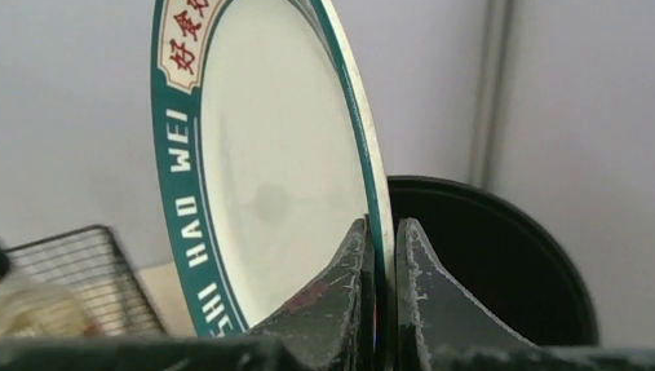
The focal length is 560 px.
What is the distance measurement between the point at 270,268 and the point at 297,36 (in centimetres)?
10.4

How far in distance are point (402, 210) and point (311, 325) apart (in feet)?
1.196

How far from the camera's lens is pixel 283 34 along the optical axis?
0.205 meters

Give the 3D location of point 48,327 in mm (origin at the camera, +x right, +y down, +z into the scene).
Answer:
(-201, 103, 443)

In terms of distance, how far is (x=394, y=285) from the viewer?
4.73 inches

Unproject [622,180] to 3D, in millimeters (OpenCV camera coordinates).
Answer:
(250, -4, 445)

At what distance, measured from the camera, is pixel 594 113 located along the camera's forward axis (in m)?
0.460

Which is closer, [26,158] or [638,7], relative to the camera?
[638,7]

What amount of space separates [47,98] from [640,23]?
528 mm

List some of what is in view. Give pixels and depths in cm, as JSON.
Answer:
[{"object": "plate", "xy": [270, 144], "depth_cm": 23.2}, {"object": "bin", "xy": [503, 241], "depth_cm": 41.2}]

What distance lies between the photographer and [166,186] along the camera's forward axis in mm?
294

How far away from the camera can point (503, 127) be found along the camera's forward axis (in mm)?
651

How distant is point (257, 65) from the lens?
227 millimetres

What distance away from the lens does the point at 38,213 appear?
25.64 inches

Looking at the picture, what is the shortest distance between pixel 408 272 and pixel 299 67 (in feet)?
0.379

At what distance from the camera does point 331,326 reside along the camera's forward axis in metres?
0.082

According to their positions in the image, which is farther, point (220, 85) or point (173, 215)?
point (173, 215)

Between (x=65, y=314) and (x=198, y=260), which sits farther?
(x=65, y=314)
